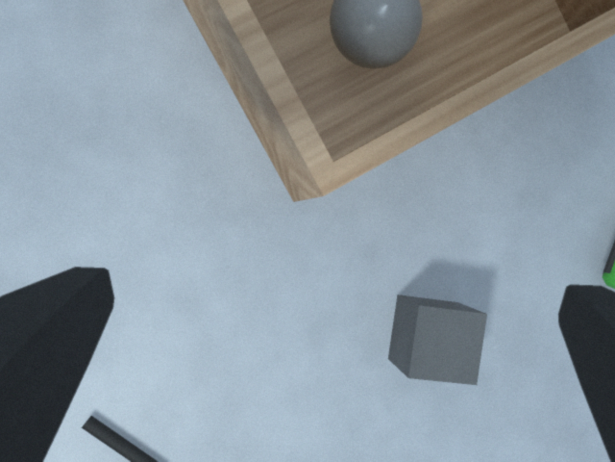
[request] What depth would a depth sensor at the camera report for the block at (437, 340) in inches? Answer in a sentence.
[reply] The camera sees the block at (437, 340) at a depth of 9.1 inches.
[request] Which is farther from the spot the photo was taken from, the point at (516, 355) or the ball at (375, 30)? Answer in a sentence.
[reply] Out of the point at (516, 355) and the ball at (375, 30), the one further from the camera is the point at (516, 355).
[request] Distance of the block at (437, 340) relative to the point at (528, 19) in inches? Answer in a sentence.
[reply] The real-world distance between the point at (528, 19) and the block at (437, 340) is approximately 6.4 inches.
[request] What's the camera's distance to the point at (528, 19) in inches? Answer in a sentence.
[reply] From the viewpoint of this photo, the point at (528, 19) is 10.4 inches away.
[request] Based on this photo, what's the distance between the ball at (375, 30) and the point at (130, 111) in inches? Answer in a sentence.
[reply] Taking depth into account, the ball at (375, 30) and the point at (130, 111) are 4.4 inches apart.
